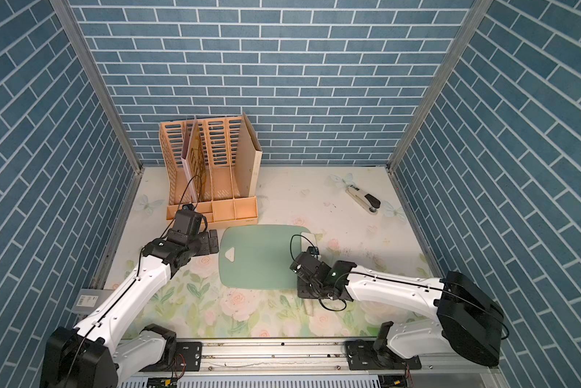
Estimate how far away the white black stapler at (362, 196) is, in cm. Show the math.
Real span ≈ 14.7 cm
Opposite edges: (348, 185), (377, 208)
Apparent span = √((377 - 348)² + (208 - 185)²) = 37 px
Focal length ≈ 270 px
Depth = focal length × real span / apparent span = 270 × 14.7 / 37 = 107.3 cm
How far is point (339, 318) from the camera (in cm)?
82.4
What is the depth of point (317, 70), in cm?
92.4
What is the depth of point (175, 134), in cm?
103.5
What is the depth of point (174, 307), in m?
0.84
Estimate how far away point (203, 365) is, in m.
0.75
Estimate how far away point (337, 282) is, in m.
0.60
